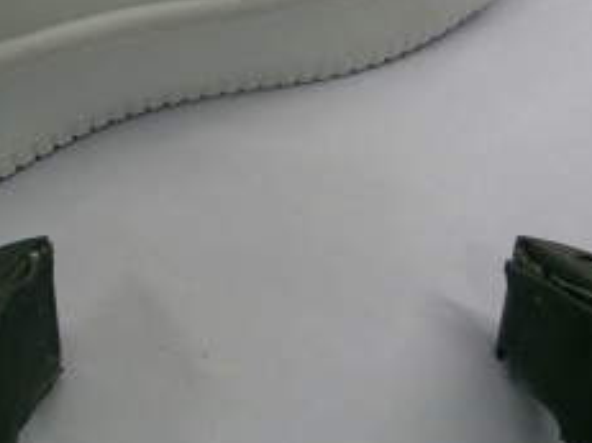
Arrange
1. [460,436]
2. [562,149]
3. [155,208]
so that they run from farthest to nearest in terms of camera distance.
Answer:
[562,149]
[155,208]
[460,436]

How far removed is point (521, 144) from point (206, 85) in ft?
0.257

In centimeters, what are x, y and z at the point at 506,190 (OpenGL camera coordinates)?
(4.7, 0.7, -13.3)

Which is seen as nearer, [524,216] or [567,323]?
[567,323]

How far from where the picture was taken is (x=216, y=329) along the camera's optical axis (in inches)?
4.09

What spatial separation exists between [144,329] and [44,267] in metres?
0.028

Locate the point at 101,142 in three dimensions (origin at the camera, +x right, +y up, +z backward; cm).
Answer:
(-4.8, 2.0, -13.3)

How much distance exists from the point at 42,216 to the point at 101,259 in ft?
0.063

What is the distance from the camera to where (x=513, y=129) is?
0.146 m

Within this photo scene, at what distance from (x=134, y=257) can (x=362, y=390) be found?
5.2 cm

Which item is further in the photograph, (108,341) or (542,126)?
(542,126)

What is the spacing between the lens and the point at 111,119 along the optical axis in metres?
0.131

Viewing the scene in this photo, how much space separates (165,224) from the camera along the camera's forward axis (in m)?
0.119

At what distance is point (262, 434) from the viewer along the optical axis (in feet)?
0.303

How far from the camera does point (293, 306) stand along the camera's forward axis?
10.9cm

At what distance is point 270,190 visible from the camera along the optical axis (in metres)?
0.127

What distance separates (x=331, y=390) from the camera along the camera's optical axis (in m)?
0.099

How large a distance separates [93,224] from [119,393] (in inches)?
1.56

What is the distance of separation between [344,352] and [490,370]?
0.085 feet

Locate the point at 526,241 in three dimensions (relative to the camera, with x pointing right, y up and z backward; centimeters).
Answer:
(3.5, -0.3, -9.0)

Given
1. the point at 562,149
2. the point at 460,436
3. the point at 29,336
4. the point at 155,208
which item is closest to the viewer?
the point at 29,336

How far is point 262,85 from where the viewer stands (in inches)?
5.75

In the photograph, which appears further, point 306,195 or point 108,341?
point 306,195
